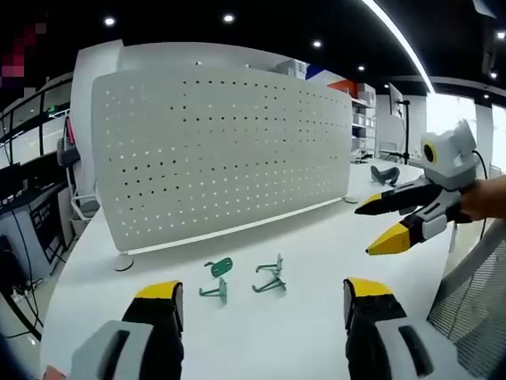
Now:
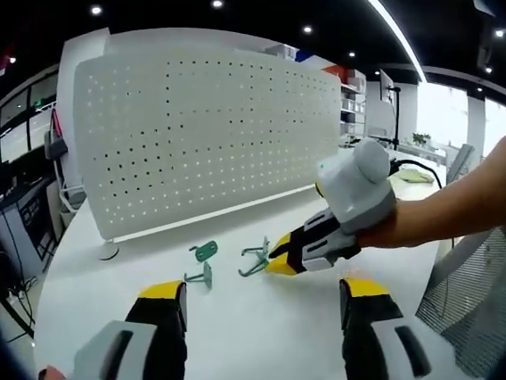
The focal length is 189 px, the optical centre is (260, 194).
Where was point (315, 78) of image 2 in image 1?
[327, 97]
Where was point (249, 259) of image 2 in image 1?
[264, 275]
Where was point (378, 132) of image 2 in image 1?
[388, 146]
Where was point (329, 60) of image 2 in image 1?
[338, 74]
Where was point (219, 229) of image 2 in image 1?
[235, 247]
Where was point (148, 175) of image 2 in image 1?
[165, 191]
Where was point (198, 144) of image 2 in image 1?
[214, 163]
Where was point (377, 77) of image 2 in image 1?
[386, 90]
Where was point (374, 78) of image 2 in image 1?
[384, 91]
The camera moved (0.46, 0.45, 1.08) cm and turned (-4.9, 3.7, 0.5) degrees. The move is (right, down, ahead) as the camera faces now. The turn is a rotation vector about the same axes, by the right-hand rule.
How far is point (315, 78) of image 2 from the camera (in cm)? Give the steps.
In image 1: (327, 97)
Lens distortion: too large to triangulate
Depth by eye ≈ 44.9 cm
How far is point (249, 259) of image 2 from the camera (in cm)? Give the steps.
In image 1: (264, 275)
Lens distortion: too large to triangulate
Depth by eye ≈ 29.1 cm
